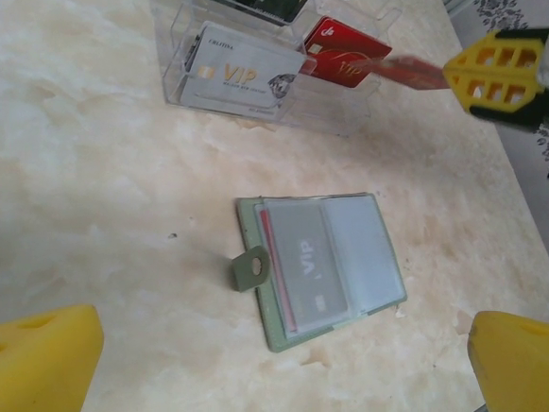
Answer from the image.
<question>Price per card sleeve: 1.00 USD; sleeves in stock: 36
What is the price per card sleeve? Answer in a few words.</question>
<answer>1.00 USD per sleeve</answer>
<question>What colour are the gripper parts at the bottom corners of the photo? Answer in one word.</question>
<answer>Yellow</answer>
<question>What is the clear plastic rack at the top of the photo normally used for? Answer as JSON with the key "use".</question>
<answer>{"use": "holding and displaying cards"}</answer>
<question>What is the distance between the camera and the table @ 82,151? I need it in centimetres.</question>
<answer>21.0</answer>
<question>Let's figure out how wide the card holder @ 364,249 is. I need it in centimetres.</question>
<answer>10.2</answer>
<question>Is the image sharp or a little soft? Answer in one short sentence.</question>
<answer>The image is a little soft, with fine details slightly blurred.</answer>
